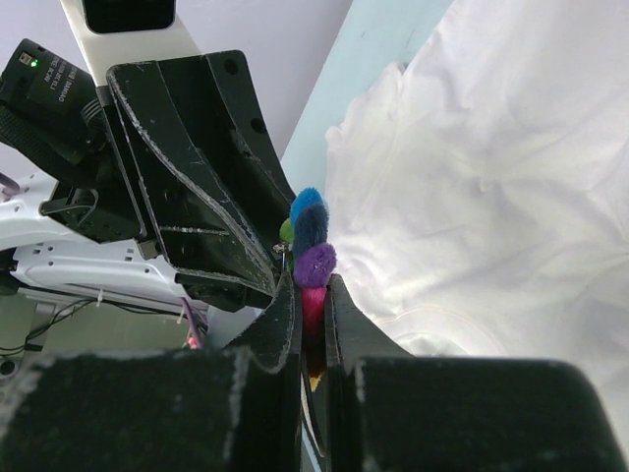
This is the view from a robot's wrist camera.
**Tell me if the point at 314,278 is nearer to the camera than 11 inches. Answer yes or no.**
Yes.

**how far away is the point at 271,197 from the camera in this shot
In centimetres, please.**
Roughly 18.4 centimetres.

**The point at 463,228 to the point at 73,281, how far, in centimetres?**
Roughly 44.5 centimetres.

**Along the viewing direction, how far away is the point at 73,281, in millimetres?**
Roughly 461 millimetres.

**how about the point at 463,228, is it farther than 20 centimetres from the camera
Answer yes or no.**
Yes.

